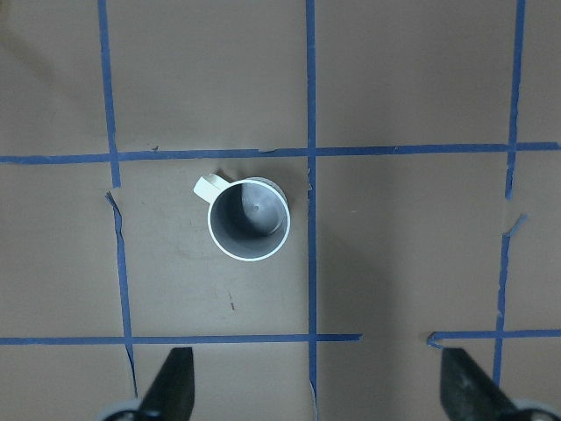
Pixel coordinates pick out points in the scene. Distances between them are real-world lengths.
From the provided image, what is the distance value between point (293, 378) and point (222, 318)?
0.401 ft

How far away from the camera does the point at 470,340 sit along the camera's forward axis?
0.52m

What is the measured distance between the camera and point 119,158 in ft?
1.57

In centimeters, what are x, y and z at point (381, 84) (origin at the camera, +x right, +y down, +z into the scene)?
(11.1, -14.2, 46.1)

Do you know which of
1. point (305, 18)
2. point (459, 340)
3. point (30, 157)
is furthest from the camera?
point (459, 340)

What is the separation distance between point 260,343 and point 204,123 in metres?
0.28

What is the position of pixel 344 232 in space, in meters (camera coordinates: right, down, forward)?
(0.073, 0.028, 0.492)

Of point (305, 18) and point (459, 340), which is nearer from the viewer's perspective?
point (305, 18)

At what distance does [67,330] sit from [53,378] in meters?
0.07

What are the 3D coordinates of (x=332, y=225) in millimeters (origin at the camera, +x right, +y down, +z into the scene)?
(58, 19, 491)

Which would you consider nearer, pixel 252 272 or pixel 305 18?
pixel 305 18

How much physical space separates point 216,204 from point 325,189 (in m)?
0.13

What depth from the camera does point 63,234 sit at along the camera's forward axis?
1.621 feet

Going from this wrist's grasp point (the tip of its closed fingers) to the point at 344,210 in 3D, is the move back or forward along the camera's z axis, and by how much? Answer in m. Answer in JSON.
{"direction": "forward", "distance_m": 0.327}

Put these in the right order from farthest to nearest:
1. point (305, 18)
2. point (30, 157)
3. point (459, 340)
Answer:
point (459, 340) > point (30, 157) > point (305, 18)

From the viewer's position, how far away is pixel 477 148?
47.3 centimetres

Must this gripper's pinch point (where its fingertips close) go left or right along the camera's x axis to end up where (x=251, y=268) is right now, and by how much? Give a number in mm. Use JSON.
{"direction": "left", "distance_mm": 53}

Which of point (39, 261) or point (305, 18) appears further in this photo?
point (39, 261)

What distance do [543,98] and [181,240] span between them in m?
0.46

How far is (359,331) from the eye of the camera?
515mm

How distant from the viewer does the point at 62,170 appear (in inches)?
18.91

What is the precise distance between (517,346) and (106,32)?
627 mm

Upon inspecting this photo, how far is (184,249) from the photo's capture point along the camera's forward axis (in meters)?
0.50

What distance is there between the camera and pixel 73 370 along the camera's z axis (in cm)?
52.7

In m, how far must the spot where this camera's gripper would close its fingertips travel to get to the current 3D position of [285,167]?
0.34

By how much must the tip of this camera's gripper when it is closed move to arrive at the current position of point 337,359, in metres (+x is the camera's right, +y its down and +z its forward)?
(0.056, 0.134, 0.362)

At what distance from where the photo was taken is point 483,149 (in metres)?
0.47
